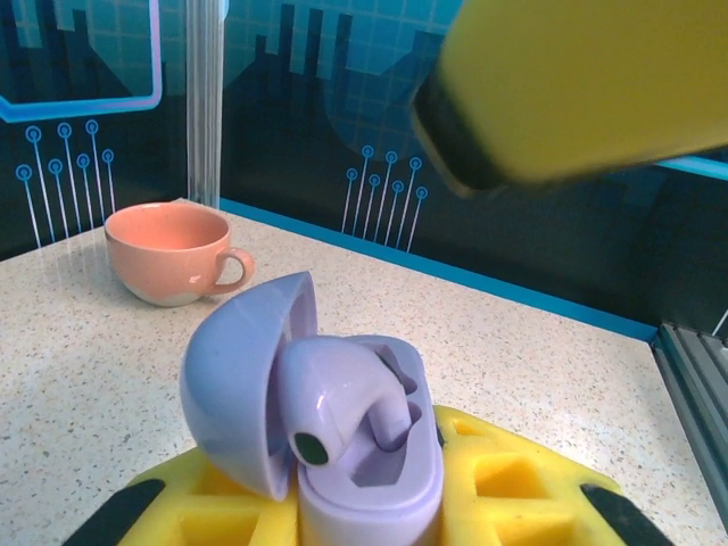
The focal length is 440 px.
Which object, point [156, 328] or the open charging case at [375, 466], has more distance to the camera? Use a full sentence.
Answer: Of point [156, 328] and the open charging case at [375, 466], the one farther from the camera is point [156, 328].
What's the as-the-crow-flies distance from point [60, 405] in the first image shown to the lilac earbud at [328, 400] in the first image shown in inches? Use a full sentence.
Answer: Measured in 3D, the distance from point [60, 405] in the first image shown to the lilac earbud at [328, 400] in the first image shown is 14 inches.
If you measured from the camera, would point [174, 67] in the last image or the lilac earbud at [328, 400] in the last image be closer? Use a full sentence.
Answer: Between point [174, 67] in the last image and the lilac earbud at [328, 400] in the last image, the one that comes first in depth is the lilac earbud at [328, 400] in the last image.
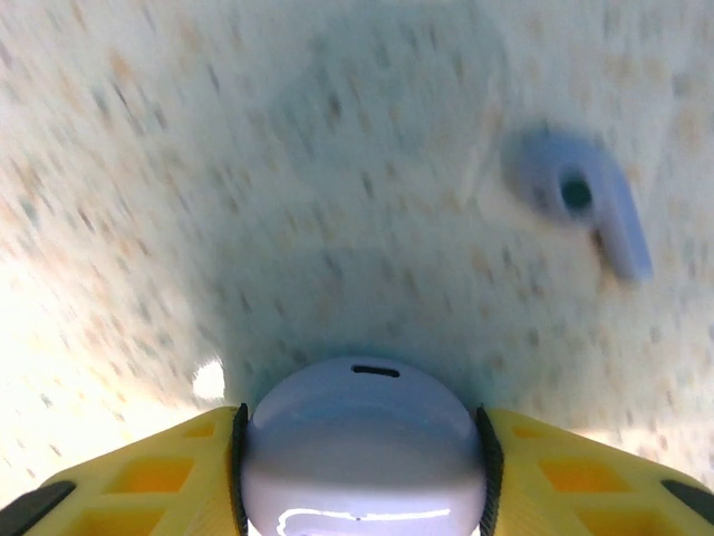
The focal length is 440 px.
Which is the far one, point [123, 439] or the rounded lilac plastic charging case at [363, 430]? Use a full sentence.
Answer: When point [123, 439] and the rounded lilac plastic charging case at [363, 430] are compared by camera distance, the farther is point [123, 439].
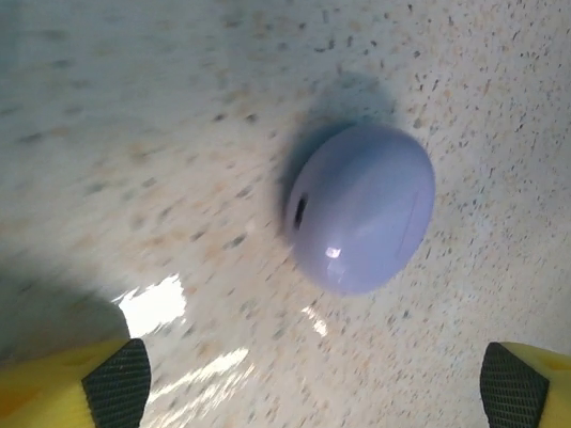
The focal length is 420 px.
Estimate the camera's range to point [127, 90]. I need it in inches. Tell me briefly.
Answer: The camera is separated from point [127, 90] by 3 inches.
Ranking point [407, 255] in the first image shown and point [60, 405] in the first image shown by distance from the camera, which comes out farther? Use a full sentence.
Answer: Between point [407, 255] in the first image shown and point [60, 405] in the first image shown, the greater distance from the camera belongs to point [407, 255] in the first image shown.
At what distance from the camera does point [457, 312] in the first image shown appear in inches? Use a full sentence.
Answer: Point [457, 312] in the first image shown sits 21 inches from the camera.
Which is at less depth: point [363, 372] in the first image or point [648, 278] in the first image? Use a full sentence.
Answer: Between point [363, 372] in the first image and point [648, 278] in the first image, the one closer to the camera is point [363, 372] in the first image.
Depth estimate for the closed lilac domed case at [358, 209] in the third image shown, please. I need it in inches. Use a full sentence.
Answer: The depth at the closed lilac domed case at [358, 209] in the third image shown is 4 inches.
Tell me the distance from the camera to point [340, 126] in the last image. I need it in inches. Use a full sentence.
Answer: From the lens, point [340, 126] in the last image is about 5 inches away.
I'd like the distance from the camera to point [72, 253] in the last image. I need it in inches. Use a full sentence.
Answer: Point [72, 253] in the last image has a depth from the camera of 3 inches.
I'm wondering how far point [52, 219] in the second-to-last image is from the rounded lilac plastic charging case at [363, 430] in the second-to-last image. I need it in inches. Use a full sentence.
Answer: The Euclidean distance from the rounded lilac plastic charging case at [363, 430] in the second-to-last image to point [52, 219] in the second-to-last image measures 3 inches.
